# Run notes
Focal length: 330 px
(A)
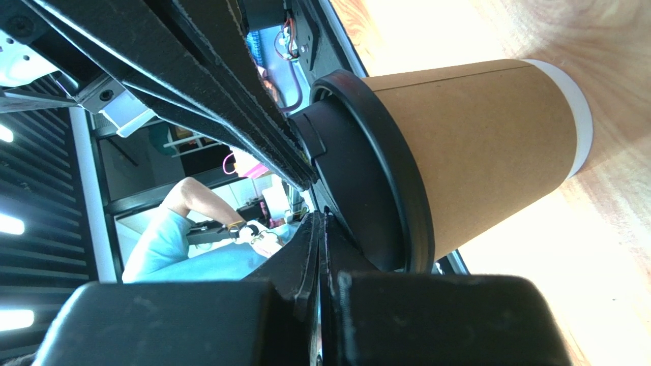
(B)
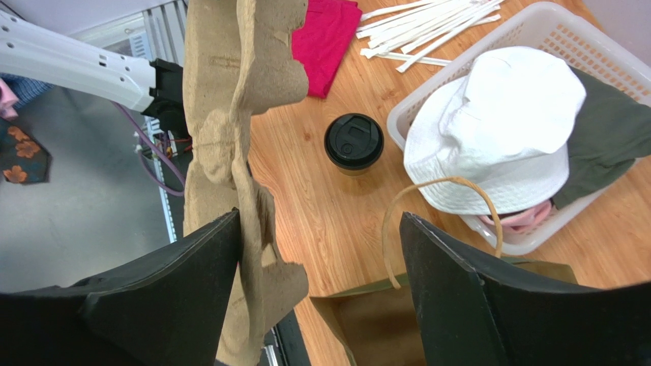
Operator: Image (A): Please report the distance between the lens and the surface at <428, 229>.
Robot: Roughly 9.9 cm.
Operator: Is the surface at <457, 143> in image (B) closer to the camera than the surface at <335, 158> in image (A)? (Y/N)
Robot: N.
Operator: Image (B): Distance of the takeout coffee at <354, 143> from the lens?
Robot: Roughly 47.8 cm.
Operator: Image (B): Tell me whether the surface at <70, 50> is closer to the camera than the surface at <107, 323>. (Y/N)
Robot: N.
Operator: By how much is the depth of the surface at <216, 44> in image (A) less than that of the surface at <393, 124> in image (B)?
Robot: 38.0 cm.
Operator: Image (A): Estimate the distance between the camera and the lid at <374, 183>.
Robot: Roughly 10.0 cm.
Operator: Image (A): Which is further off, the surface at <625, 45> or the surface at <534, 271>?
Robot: The surface at <534, 271>.
